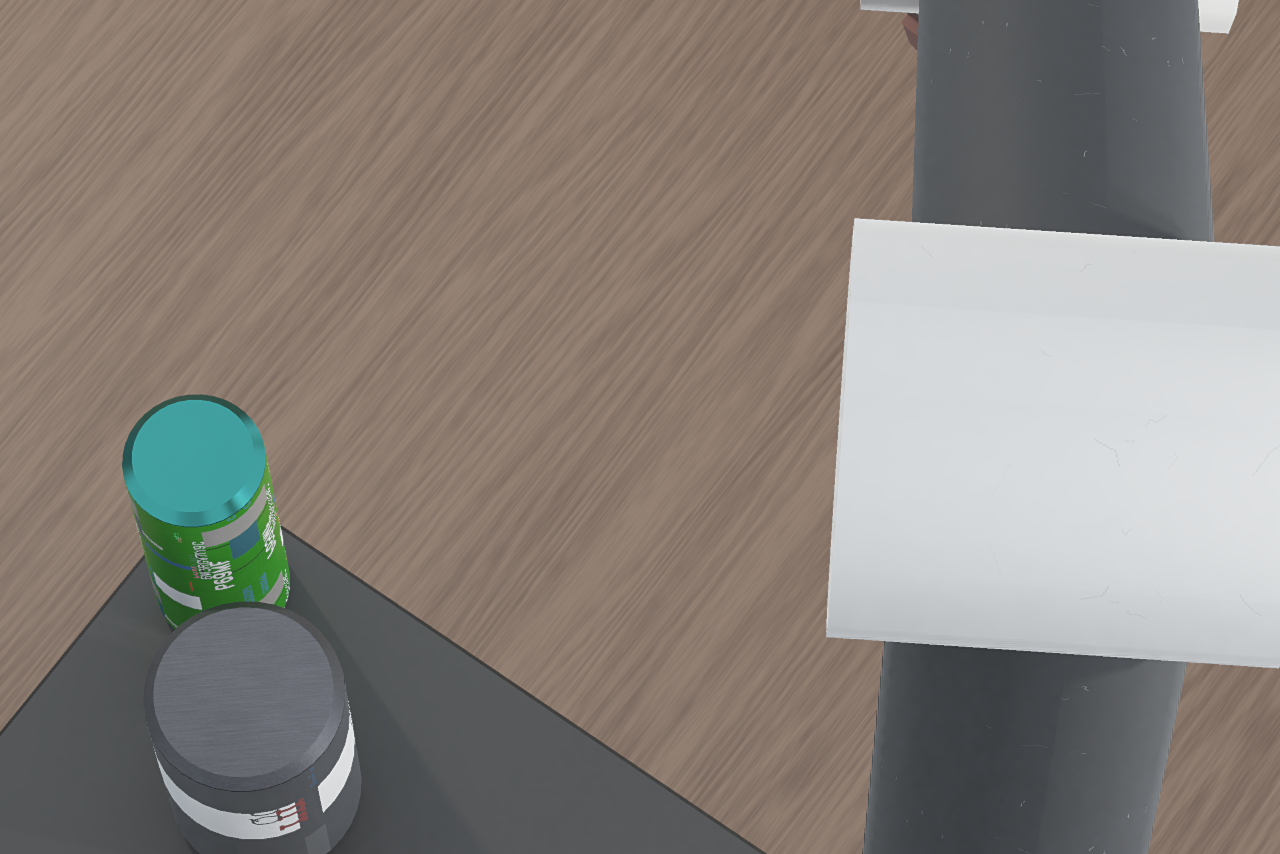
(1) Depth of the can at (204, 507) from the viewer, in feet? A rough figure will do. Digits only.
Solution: 6
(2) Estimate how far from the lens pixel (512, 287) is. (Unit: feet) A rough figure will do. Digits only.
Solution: 9
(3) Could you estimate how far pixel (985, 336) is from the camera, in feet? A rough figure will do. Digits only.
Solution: 4
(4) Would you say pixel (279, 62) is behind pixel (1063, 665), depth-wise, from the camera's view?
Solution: Yes
